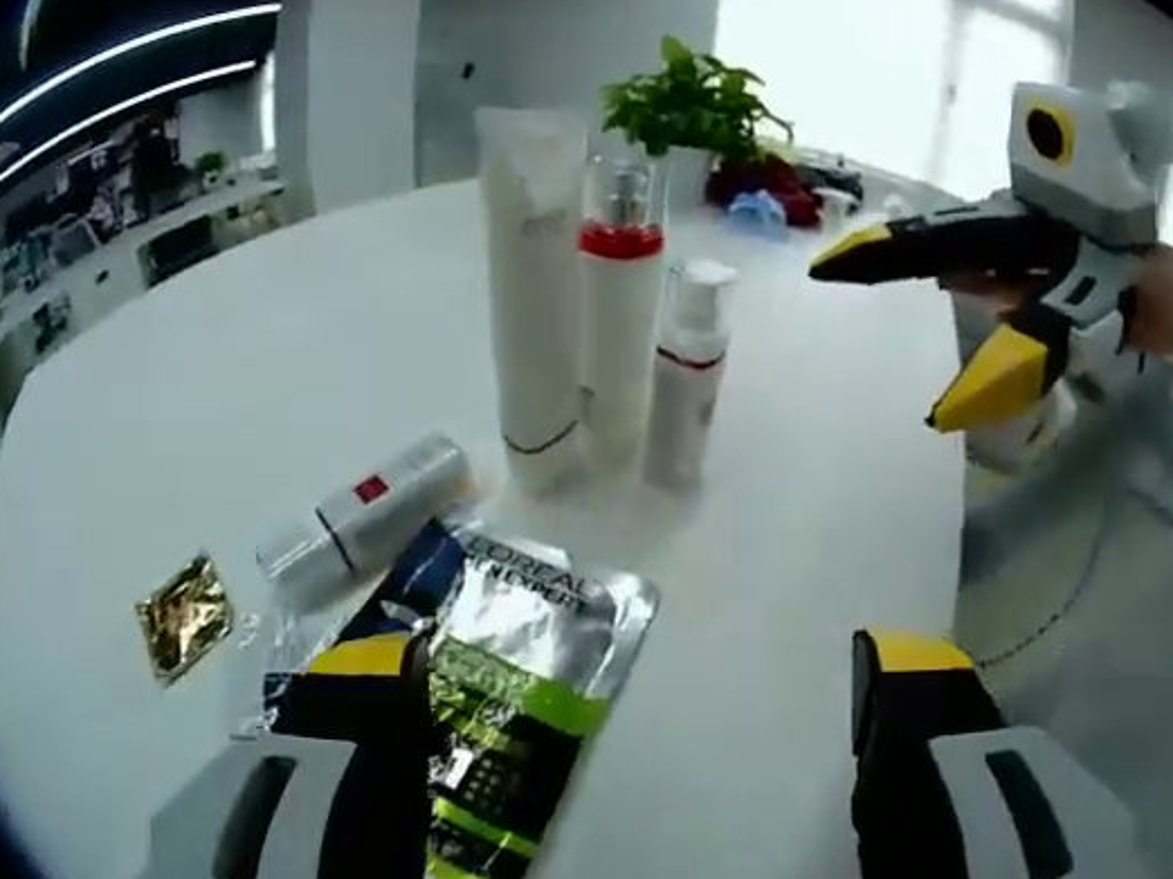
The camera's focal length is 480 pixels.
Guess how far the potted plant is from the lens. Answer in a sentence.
The z-distance from the camera to the potted plant is 746 millimeters.
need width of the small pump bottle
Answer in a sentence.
The small pump bottle has a width of 32 millimeters.
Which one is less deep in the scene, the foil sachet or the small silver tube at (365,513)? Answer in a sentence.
Out of the foil sachet and the small silver tube at (365,513), closest to the camera is the foil sachet.
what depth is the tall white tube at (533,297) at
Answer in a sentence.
The estimated depth of the tall white tube at (533,297) from the camera is 185 millimeters.
